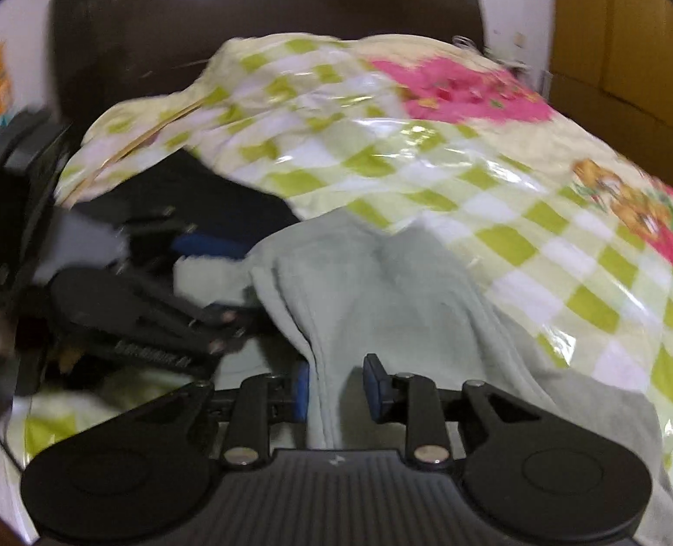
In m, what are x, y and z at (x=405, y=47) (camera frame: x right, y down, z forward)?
(0.182, -0.595, 0.683)

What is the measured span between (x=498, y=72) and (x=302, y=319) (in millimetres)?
1203

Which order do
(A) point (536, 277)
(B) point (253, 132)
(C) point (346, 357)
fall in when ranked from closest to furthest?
1. (C) point (346, 357)
2. (A) point (536, 277)
3. (B) point (253, 132)

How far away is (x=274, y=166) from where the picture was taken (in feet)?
1.303

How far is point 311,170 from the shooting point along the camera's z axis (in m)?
0.394

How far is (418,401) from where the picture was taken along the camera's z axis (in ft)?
0.255

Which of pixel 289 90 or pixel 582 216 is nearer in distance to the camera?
pixel 582 216

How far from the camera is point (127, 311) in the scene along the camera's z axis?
4.59 inches

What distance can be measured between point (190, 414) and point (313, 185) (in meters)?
0.325

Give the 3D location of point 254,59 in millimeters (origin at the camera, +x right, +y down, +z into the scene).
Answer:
(-166, -445, 547)

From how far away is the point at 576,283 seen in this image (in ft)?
0.791

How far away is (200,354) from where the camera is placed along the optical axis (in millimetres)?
129

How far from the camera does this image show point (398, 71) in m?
0.646

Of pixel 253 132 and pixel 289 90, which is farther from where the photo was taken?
pixel 289 90

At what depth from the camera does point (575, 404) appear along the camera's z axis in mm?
141

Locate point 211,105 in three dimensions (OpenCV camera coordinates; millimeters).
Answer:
(-257, -348, 569)

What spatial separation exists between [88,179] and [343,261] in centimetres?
48.1

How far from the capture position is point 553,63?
4.767 ft

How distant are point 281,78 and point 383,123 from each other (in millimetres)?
259

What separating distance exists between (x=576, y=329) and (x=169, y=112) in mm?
750

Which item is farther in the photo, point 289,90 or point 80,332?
point 289,90

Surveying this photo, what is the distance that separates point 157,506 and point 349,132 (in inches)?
17.87

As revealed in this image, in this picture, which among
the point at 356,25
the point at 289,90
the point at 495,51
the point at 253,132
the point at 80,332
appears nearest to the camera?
the point at 80,332
